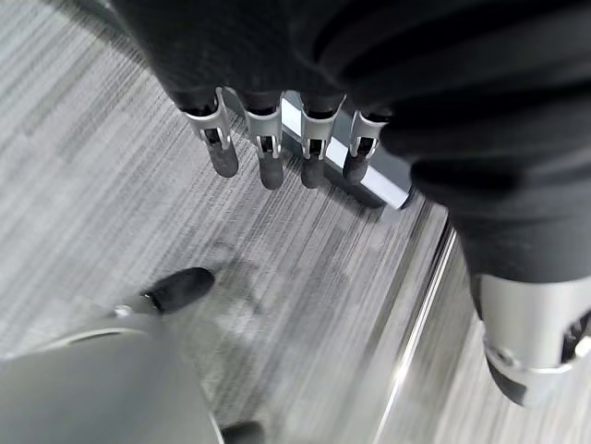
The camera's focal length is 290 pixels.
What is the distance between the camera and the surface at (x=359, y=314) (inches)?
About 23.9 in.
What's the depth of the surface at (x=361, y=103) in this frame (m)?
About 0.065 m.
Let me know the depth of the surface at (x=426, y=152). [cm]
About 6.2 cm.
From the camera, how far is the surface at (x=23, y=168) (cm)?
About 46.7 cm.
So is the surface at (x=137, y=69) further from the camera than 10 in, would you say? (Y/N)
Y.
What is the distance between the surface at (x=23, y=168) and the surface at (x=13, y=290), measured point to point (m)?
About 0.196 m.
